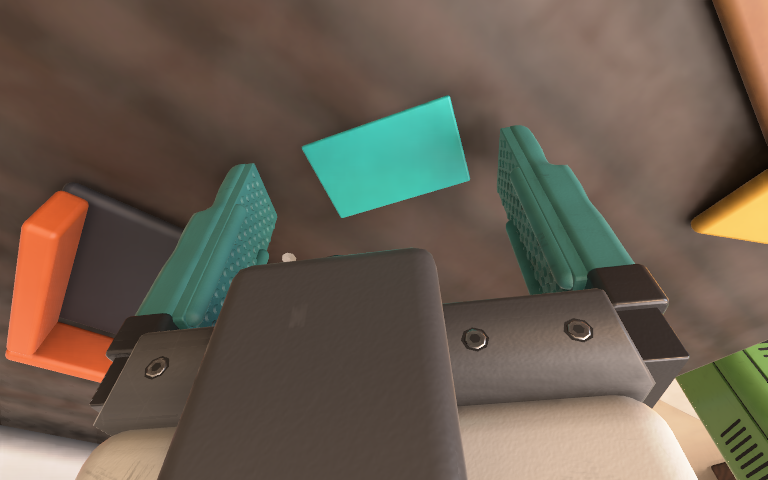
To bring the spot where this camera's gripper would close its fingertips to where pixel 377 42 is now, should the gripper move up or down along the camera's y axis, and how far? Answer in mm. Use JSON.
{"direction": "up", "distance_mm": 44}

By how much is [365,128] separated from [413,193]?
39 millimetres

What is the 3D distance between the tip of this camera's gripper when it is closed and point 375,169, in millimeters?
15

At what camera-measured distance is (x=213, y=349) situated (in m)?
0.049

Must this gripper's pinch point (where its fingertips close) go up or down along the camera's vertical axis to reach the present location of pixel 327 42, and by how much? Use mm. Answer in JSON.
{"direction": "up", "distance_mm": 44}

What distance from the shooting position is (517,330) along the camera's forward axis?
68 millimetres

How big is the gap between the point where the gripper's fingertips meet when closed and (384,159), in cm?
1.4

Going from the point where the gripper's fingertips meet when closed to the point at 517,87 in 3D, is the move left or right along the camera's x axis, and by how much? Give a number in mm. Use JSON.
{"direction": "right", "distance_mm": 54}

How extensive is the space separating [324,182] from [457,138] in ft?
0.203

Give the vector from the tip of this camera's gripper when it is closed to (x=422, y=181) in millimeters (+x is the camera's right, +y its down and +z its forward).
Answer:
(20, 0, 19)

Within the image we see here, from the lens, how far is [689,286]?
230 mm

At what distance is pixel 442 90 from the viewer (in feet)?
0.488

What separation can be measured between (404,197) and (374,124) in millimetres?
39

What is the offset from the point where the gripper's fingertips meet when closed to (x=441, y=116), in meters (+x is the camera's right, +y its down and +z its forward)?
(0.025, -0.023, -0.002)

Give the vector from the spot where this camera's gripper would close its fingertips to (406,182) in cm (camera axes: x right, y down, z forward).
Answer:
(1.2, 0.0, 1.9)

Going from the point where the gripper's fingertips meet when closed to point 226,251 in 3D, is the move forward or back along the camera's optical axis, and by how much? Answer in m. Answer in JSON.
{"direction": "back", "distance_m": 0.040}

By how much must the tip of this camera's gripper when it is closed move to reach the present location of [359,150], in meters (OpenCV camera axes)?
(-0.008, -0.012, 0.008)

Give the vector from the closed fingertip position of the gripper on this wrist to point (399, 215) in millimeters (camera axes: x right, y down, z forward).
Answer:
(10, 14, 35)

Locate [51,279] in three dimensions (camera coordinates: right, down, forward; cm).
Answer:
(-15.2, 1.8, 17.4)

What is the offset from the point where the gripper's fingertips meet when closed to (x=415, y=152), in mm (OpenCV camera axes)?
(16, -11, 9)
